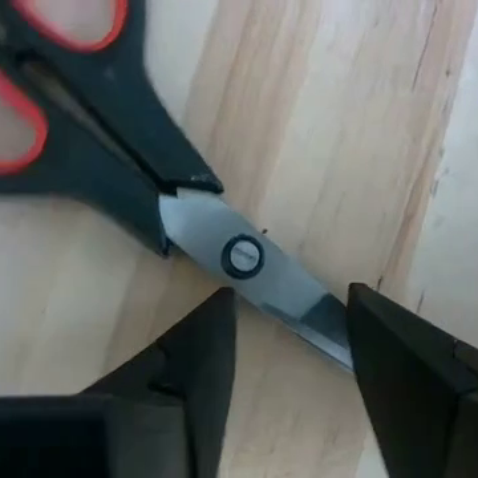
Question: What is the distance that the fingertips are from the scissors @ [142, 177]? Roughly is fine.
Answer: I'd put it at 5cm.

